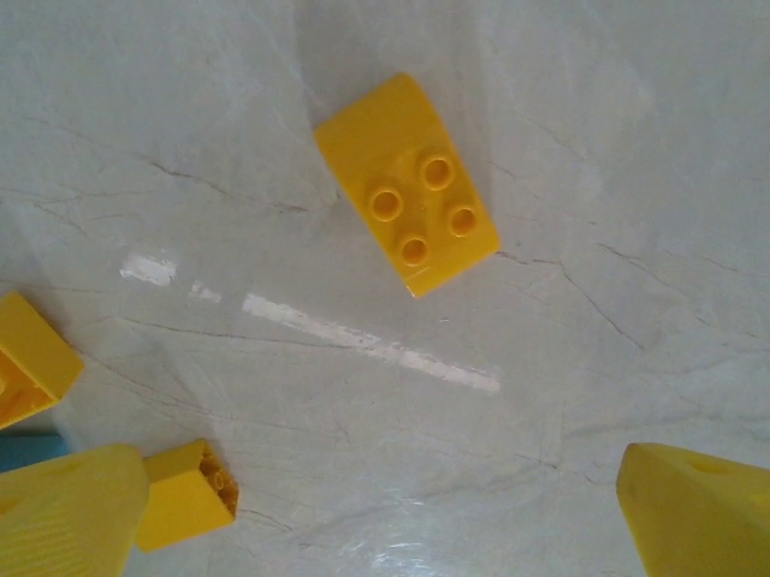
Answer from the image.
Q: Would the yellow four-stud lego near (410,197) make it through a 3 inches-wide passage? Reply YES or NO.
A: YES.
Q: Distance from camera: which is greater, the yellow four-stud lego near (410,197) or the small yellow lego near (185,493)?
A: small yellow lego
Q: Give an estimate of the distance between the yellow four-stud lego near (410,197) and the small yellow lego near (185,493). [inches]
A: 5
